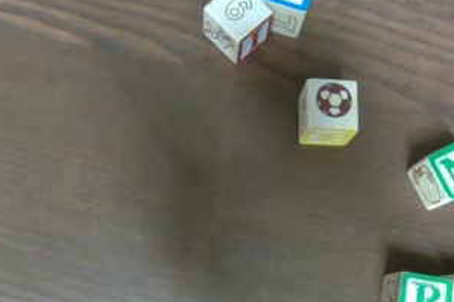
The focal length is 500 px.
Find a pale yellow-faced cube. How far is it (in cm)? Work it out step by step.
Location: (328, 96)
Edge pixels: (328, 79), (328, 144)
Size in the image = 144 - 79 = 65 px
Physical size ~ 3.8 cm
Depth = focal length * physical size / size in the image = 500 * 3.8 / 65 = 29.2 cm
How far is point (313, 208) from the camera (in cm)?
30.2
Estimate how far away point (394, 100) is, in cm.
32.0
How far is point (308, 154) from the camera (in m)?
0.31
